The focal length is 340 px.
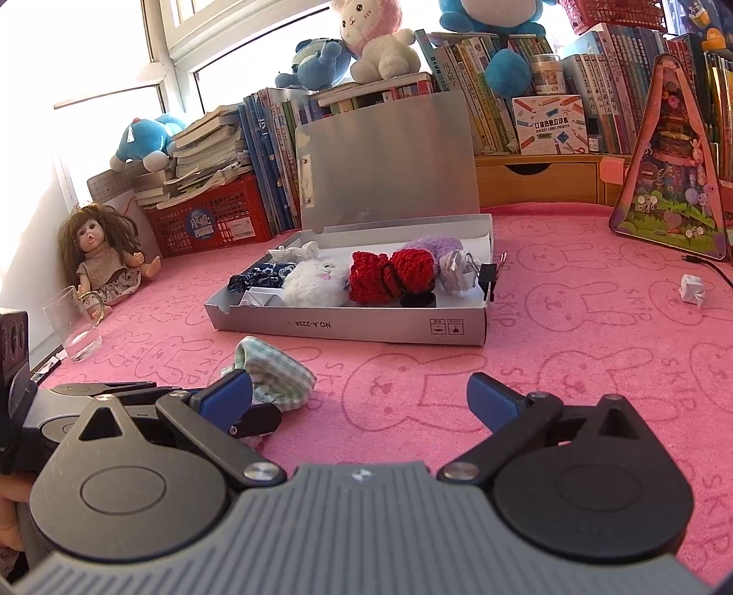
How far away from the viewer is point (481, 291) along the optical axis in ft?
0.994

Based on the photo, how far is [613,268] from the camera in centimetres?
29.7

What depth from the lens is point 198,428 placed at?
69mm

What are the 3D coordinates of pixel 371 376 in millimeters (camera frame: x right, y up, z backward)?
(6, -64, -254)

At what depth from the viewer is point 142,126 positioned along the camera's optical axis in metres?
0.586

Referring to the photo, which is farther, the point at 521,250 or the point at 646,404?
the point at 521,250

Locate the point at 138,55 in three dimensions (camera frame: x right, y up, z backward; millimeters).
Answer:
(-665, 700, -658)

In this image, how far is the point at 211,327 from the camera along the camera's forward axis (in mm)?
382

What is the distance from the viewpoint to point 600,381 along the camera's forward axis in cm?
18.6

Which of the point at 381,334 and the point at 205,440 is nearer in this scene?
the point at 205,440

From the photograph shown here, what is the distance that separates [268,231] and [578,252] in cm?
55.1

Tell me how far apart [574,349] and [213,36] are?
1.052 m

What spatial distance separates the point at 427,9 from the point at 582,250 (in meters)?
0.531

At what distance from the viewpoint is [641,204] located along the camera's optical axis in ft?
1.027

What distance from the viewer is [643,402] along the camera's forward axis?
0.157 meters

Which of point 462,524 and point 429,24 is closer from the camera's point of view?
point 462,524

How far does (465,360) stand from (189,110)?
1.042 m

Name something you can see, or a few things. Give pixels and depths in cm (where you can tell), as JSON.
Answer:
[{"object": "clear drinking glass", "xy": [78, 330]}, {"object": "small crumpled white paper cube", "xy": [694, 291]}, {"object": "beige dress", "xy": [103, 256], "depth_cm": 56.0}]
